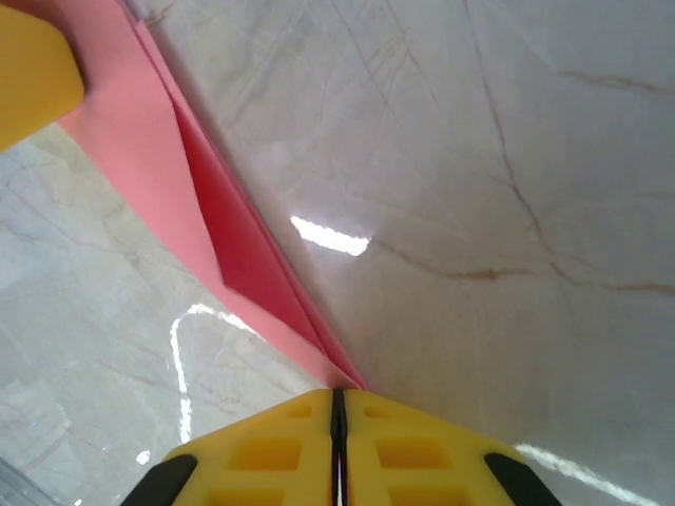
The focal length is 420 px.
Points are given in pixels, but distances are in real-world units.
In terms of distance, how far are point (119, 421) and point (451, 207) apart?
0.16m

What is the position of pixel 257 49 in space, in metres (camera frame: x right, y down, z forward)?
(-0.013, -0.035, 0.069)

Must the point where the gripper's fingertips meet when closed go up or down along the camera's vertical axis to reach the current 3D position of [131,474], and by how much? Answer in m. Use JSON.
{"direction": "down", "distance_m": 0.061}

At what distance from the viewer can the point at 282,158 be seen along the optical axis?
76 mm

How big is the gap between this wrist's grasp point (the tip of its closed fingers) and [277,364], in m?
0.02

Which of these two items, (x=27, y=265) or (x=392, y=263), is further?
(x=27, y=265)

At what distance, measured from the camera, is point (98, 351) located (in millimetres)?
143

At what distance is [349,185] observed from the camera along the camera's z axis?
7.2 cm

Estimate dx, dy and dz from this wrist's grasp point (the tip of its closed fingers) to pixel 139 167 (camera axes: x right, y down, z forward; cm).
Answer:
(-4.5, -5.5, 0.0)

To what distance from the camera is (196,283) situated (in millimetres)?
103

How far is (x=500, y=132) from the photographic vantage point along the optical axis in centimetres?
5.8

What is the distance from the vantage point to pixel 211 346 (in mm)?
111

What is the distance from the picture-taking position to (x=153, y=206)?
0.10 metres

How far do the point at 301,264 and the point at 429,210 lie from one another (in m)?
0.03

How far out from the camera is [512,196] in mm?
61

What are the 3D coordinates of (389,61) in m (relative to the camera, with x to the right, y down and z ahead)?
(0.008, -0.028, 0.061)

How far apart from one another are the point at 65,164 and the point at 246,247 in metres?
0.06

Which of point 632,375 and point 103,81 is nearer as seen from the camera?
point 632,375

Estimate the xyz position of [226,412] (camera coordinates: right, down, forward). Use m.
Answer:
(-0.031, 0.047, 0.122)

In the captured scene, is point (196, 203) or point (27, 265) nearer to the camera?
point (196, 203)

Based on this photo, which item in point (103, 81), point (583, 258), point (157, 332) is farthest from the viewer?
point (157, 332)

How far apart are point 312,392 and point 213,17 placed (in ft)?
0.24

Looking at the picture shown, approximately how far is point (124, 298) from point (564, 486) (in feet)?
0.39

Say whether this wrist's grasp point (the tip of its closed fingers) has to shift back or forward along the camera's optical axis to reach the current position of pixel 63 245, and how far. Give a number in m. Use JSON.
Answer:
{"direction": "forward", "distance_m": 0.031}

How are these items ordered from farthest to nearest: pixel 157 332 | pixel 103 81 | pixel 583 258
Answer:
1. pixel 157 332
2. pixel 103 81
3. pixel 583 258

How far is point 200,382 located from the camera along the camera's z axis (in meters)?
0.12
